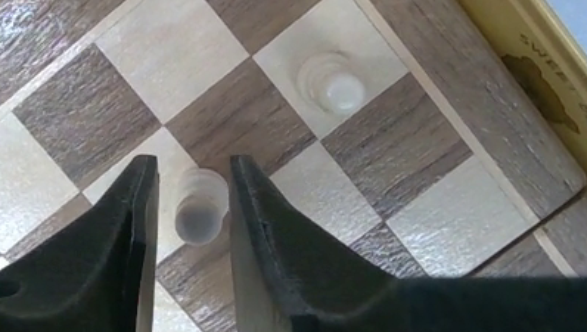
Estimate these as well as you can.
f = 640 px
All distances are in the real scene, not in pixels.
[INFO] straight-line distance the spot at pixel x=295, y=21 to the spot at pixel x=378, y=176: 5 cm
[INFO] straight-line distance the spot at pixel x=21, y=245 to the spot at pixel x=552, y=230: 15 cm
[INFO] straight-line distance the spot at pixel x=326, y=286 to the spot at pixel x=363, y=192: 11 cm
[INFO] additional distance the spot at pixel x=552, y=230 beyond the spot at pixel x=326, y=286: 12 cm
